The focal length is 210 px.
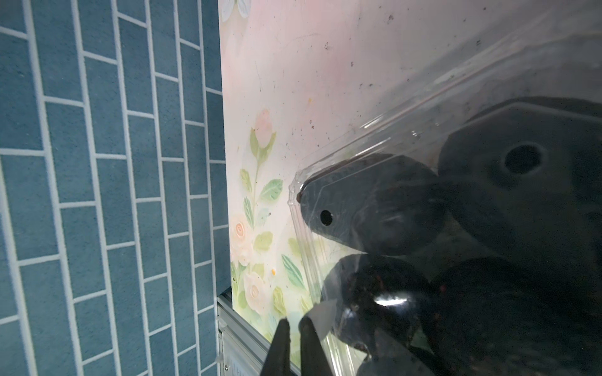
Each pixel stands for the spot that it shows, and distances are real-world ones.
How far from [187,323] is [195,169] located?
274 millimetres

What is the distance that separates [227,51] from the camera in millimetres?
321

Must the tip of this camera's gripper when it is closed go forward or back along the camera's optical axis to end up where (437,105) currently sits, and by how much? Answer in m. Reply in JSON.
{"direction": "forward", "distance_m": 0.046}

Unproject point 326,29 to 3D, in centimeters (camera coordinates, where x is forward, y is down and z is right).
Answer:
(19.6, -15.0, 3.0)

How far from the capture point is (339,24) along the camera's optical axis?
0.186 meters

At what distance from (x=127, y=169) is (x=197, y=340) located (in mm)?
323

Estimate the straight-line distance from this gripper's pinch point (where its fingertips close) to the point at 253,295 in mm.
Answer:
265

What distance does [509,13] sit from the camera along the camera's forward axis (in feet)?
0.379

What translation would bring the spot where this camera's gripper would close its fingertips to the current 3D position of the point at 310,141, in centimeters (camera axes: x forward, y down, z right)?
(12.7, -10.9, 1.7)

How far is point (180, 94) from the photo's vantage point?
38.0cm

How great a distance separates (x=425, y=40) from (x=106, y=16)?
0.426m

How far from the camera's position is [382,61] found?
0.163m

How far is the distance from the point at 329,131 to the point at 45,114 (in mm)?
363

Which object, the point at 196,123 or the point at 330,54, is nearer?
the point at 330,54

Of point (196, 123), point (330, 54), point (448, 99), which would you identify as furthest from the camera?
point (196, 123)

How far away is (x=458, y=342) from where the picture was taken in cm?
8.9

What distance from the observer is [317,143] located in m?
0.216

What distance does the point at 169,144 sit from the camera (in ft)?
1.220

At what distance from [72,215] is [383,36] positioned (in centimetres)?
41.8

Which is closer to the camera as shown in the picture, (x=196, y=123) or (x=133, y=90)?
(x=133, y=90)

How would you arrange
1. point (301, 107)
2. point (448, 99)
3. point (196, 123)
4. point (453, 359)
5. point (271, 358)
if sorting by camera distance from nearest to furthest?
point (271, 358) < point (453, 359) < point (448, 99) < point (301, 107) < point (196, 123)

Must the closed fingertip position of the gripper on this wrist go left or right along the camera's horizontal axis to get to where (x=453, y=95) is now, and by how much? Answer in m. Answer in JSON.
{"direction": "right", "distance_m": 0.102}

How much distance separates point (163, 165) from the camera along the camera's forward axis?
0.366 meters

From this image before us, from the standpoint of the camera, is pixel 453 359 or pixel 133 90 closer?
pixel 453 359

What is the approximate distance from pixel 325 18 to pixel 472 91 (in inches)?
5.53

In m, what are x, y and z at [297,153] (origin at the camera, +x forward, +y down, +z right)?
(0.238, -0.050, 0.004)

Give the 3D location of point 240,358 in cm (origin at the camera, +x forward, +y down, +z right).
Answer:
(37.9, 26.3, -9.6)
